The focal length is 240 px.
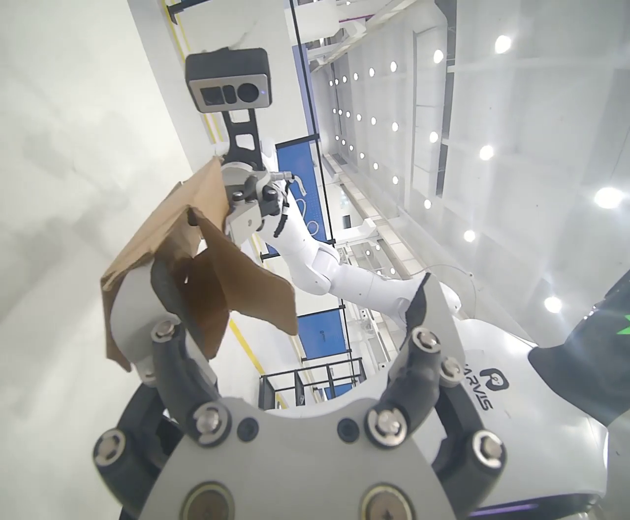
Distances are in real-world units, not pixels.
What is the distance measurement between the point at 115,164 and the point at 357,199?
6867mm

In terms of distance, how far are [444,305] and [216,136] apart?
3161 mm

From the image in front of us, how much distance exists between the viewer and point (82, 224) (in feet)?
0.872

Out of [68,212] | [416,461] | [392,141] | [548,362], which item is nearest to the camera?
[416,461]

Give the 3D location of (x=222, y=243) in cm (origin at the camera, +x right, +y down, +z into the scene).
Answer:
(-4.0, -1.1, 11.9)

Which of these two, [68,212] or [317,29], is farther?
[317,29]

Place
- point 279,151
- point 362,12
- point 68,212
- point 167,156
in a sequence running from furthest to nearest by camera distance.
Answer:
point 362,12 > point 279,151 > point 167,156 > point 68,212

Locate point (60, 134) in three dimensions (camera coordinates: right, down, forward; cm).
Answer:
(-28.0, -15.2, 25.0)

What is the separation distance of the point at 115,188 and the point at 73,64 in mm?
167

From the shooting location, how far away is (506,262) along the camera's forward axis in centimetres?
399.0

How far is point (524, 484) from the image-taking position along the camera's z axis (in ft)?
0.774

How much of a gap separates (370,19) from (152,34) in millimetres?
5083

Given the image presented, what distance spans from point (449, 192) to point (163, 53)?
515.4cm

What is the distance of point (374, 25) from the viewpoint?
4705mm

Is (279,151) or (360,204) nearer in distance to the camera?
(279,151)

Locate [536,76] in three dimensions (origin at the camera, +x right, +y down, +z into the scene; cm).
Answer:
(309.6, -246.5, 272.2)

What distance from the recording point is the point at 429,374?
0.225ft

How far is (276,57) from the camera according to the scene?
226.6 cm

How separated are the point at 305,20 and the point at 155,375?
5.400 m

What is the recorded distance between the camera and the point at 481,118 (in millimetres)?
3667

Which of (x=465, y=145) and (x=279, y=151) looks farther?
(x=465, y=145)

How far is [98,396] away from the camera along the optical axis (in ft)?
0.797

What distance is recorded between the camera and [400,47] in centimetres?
470.6
